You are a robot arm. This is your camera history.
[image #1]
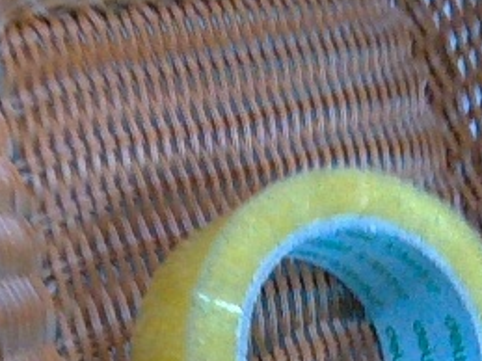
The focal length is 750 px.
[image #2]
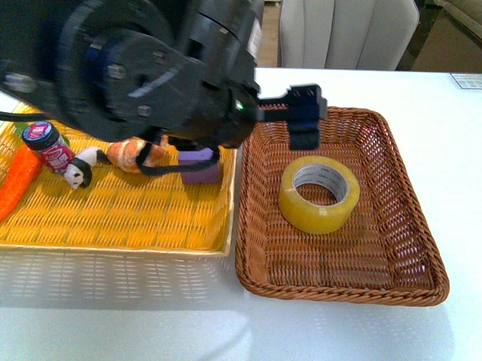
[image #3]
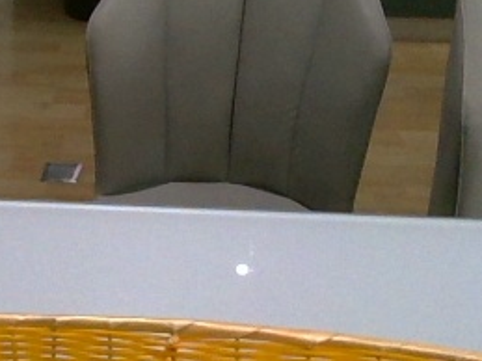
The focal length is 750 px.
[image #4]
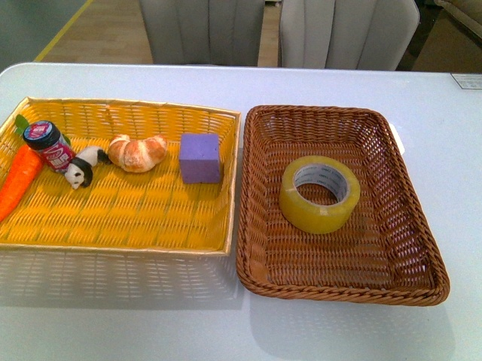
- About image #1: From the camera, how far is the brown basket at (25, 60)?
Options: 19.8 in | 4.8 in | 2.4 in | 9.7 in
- 9.7 in
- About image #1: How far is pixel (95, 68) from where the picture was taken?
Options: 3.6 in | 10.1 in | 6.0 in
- 10.1 in
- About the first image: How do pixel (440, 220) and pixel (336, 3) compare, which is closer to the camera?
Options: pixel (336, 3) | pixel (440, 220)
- pixel (440, 220)
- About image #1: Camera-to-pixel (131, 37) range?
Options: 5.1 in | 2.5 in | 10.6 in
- 10.6 in
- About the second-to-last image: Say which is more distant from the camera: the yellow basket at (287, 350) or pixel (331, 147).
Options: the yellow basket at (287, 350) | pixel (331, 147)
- pixel (331, 147)
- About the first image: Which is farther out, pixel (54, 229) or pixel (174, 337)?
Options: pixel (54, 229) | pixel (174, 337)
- pixel (54, 229)
